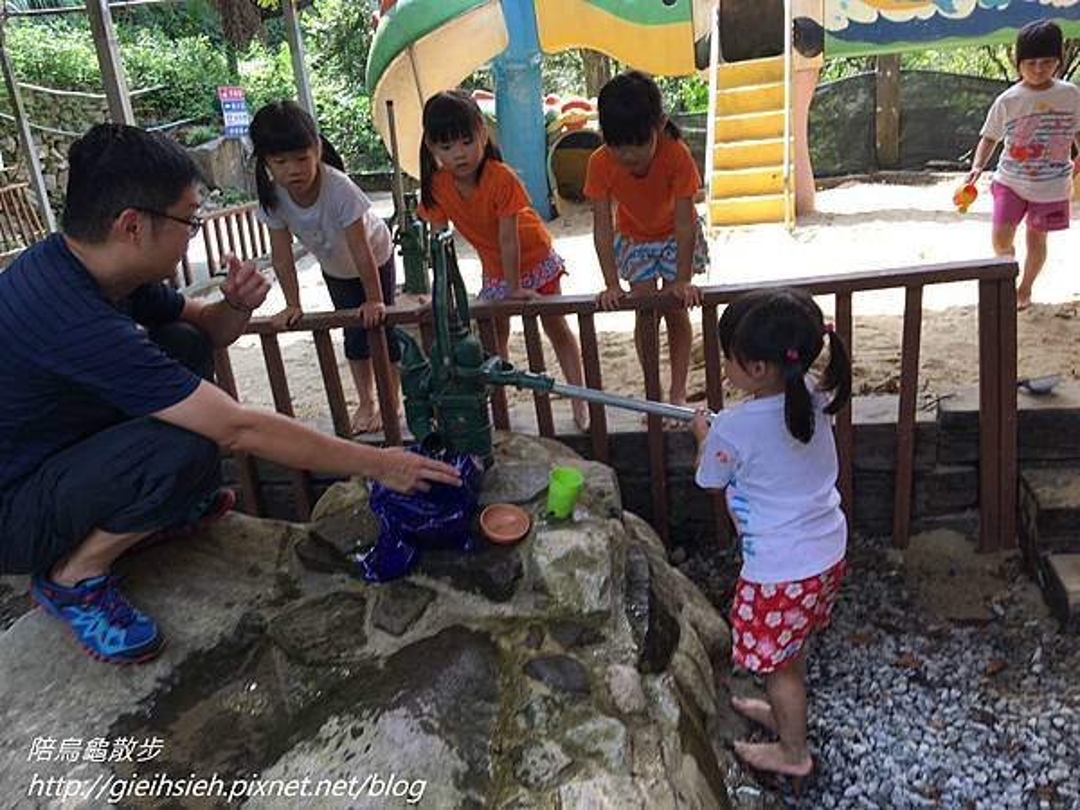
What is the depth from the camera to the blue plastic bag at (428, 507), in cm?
207.6
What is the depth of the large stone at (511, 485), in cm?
233.8
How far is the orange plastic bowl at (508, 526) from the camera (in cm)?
214.5
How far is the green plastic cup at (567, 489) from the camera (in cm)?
216.4
